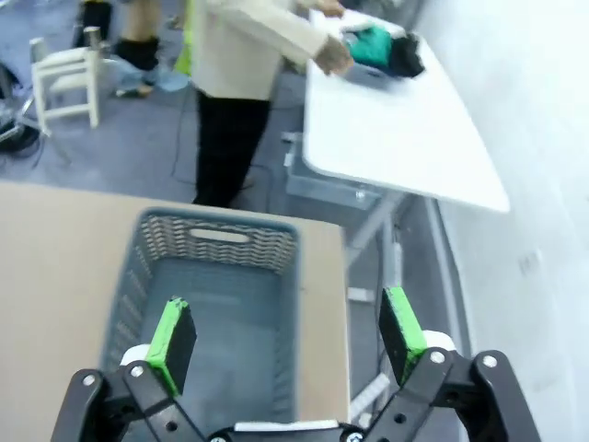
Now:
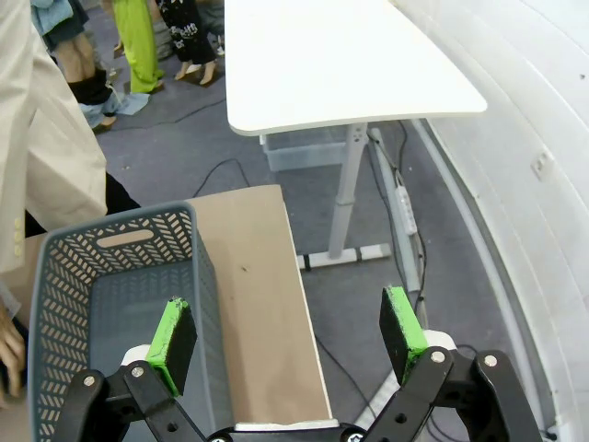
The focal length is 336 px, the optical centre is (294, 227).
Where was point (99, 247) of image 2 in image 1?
[190, 234]
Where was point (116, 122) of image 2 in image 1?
[152, 92]
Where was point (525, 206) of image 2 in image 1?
[503, 293]
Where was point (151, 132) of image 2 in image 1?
[182, 115]
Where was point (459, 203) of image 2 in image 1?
[444, 273]
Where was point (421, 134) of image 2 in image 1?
[427, 202]
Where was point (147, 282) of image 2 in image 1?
[215, 276]
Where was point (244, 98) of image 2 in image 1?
[320, 137]
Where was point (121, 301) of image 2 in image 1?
[185, 286]
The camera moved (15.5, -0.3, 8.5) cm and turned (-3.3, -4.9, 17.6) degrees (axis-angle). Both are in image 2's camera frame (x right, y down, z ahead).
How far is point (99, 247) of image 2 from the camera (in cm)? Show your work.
Match in image 1: (190, 234)
Lens distortion: too large to triangulate
Depth by eye ≈ 39.5 cm
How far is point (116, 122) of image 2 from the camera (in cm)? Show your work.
Match in image 1: (152, 92)
Lens distortion: too large to triangulate
Depth by eye ≈ 199.5 cm
